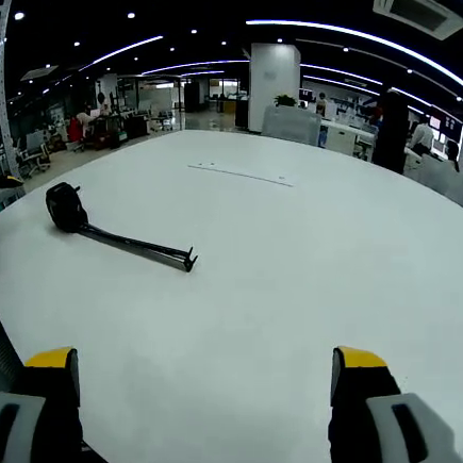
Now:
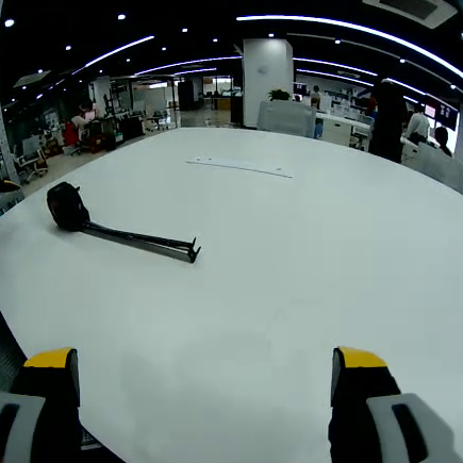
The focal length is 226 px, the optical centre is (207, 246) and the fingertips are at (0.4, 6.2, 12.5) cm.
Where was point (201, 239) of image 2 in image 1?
[199, 248]
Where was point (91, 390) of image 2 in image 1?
[89, 392]
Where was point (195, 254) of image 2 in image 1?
[191, 263]
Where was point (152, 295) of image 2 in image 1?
[147, 303]
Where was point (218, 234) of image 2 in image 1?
[217, 243]
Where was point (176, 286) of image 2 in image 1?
[172, 294]
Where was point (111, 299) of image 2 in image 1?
[106, 305]
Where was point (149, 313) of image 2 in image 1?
[143, 321]
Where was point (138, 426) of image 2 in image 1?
[138, 426]
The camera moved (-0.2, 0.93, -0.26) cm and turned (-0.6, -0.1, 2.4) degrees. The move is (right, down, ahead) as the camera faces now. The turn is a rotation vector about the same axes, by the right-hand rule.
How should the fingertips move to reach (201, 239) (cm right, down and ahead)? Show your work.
Match in image 1: (199, 248)
Lens distortion: small
With the camera's turn undone = (199, 248) rotated by (0.6, 0.1, -2.4) degrees = (199, 246)
Shift in y = 246 - 239 = 7 px, too small to triangulate
Depth by eye ≈ 32.4 cm
Right of the camera = (x - centre x) * depth / focal length = (201 - 207) * 32.4 / 226 = -0.9 cm
Down from the camera = (y - centre y) * depth / focal length = (239 - 246) * 32.4 / 226 = -1.0 cm
Offset = (right, down, depth) - fingertips = (-0.9, -1.0, 32.4) - (0.4, 6.2, 12.5) = (-1.3, -7.2, 19.9) cm
If I closed now, would that point be between the fingertips? no
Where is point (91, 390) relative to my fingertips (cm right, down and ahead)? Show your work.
Match in image 1: (89, 392)
Lens distortion: too large to triangulate
Depth by eye ≈ 15.5 cm
Right of the camera ≈ -10.6 cm
Down from the camera ≈ 13.1 cm
Offset = (right, down, depth) - fingertips = (-10.6, 13.1, 15.5) - (0.4, 6.2, 12.5) = (-11.0, 6.9, 3.0) cm
If I closed now, would that point be between the fingertips? no
